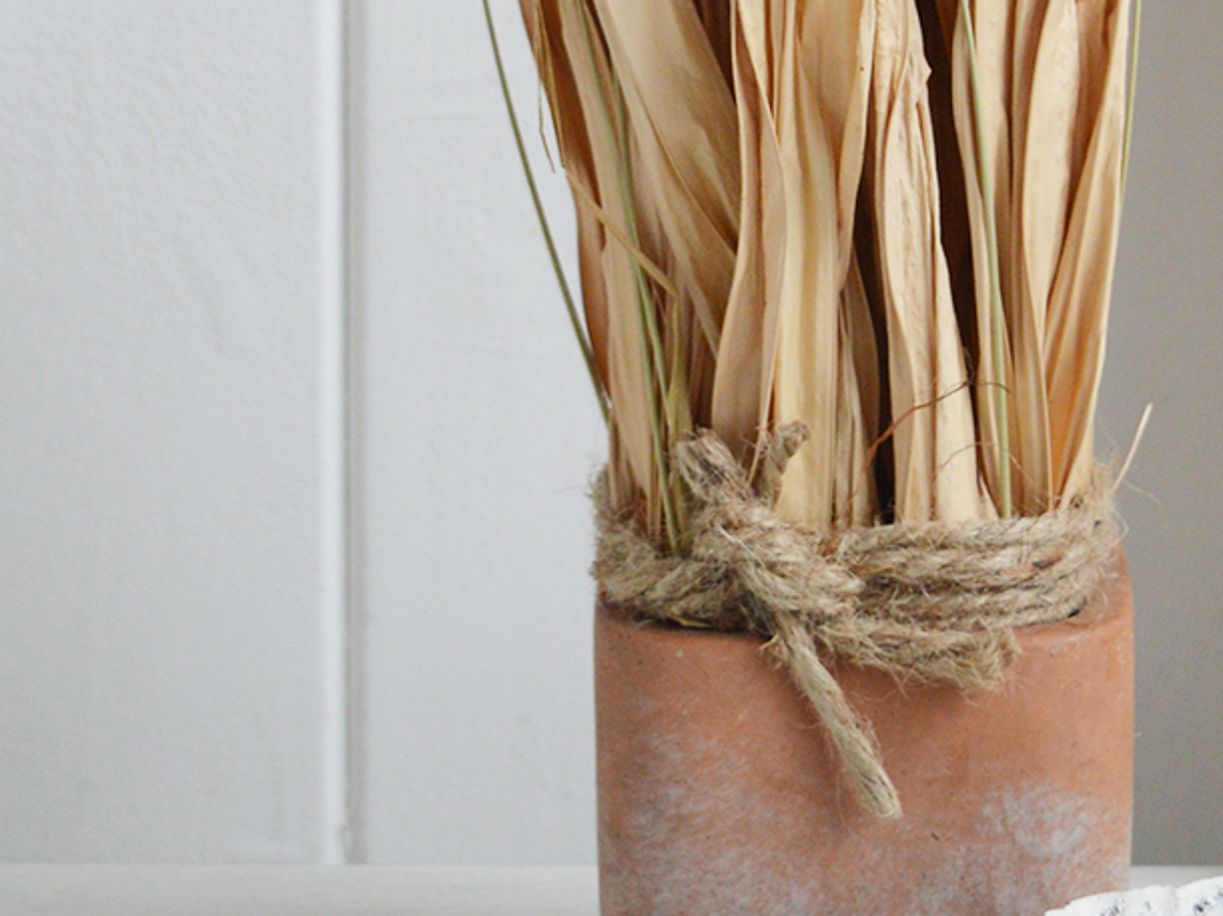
**Question:** Depth estimate for the terracotta pot, please. Answer in cm.
**Answer:** 81.0 centimetres, roughly.

**Question:** Report the depth difference of the spot at 121,770 with respect to the twine bow knot near 849,586. Answer in cm.
**Answer:** Around 19.6 centimetres deeper.

**Question:** Guess how far the spot at 159,460 is from the lens. Answer in cm.
**Answer:** Maybe 99.1 centimetres.

**Question:** Which sits further from the lens, the spot at 1003,518 or the spot at 157,377?
**Answer:** The spot at 157,377, it's more distant.

